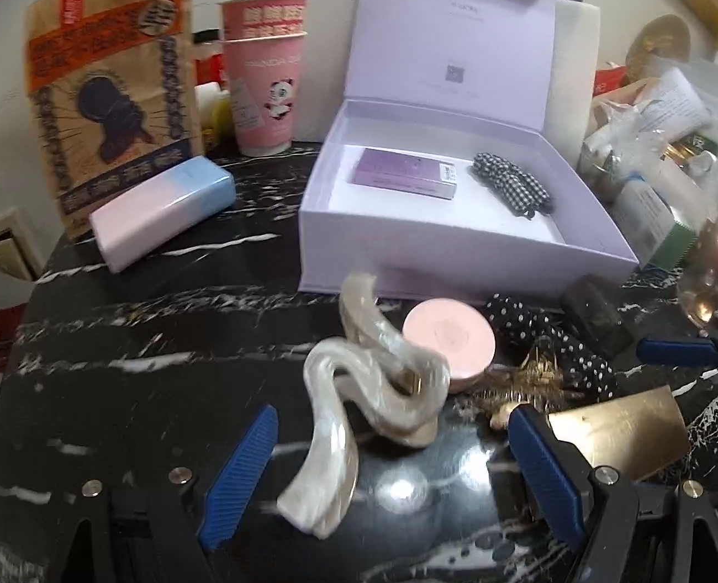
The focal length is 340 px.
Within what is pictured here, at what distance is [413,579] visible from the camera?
0.105m

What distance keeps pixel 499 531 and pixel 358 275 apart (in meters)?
0.149

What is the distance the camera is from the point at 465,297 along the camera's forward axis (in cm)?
20.8

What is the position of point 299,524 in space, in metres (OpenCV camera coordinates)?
(-0.023, 0.081, 0.098)

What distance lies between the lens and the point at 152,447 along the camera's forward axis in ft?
0.448

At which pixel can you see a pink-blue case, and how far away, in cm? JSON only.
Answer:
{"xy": [165, 211], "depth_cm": 22.0}

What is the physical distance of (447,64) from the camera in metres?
0.295

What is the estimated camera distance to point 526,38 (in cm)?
26.9

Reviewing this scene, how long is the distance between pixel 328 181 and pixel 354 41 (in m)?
0.184

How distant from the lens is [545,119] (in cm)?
31.5

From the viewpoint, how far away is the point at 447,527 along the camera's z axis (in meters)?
0.122

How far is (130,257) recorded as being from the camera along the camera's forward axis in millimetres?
211

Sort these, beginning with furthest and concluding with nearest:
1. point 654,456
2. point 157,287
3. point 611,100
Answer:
point 611,100, point 157,287, point 654,456

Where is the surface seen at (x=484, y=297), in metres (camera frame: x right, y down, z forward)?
(0.081, 0.004, 0.208)

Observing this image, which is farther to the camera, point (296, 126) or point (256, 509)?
point (296, 126)

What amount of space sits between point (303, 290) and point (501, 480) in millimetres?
158

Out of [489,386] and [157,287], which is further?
[157,287]

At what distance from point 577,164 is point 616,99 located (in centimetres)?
11.7
